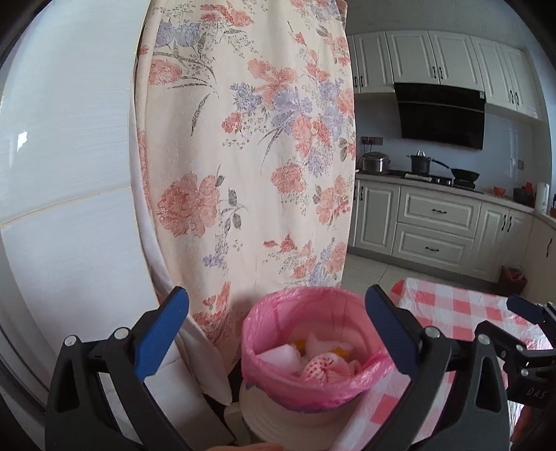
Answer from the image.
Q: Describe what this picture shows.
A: A gripper with blue pads is in front of a pink tub with some items in it, beside a floral curtain, with a checked cloth and kitchen cabinets beyond.
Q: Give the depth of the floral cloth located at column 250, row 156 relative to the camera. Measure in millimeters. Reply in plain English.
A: About 387 millimeters.
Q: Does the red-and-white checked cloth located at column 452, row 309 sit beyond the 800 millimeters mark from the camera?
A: No
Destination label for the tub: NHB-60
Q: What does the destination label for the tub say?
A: It says NHB-60.
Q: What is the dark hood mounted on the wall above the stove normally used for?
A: It is used to draw away smoke, steam and smells from cooking.
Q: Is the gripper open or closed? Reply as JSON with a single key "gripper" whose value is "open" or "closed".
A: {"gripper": "open"}
